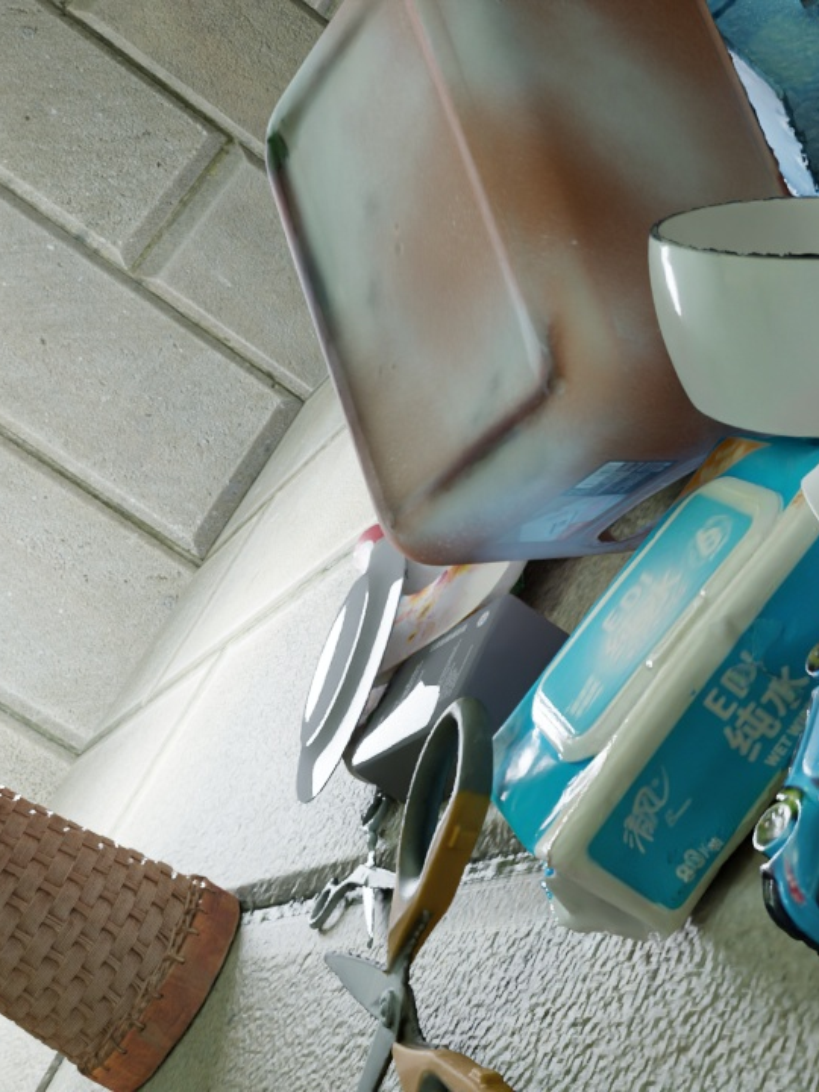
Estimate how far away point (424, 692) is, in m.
0.742
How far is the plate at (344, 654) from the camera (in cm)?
86.7
